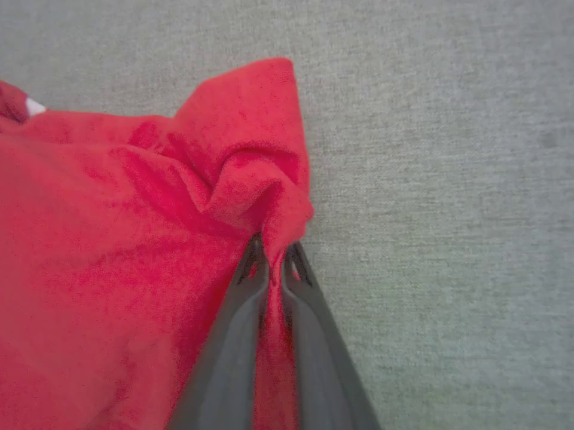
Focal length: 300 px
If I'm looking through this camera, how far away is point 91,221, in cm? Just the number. 10.7
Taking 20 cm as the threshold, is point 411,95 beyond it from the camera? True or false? false
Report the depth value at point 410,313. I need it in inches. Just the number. 4.0
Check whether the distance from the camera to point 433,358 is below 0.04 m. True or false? false
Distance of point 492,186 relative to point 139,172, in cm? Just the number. 12.4
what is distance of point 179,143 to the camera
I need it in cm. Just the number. 10.6
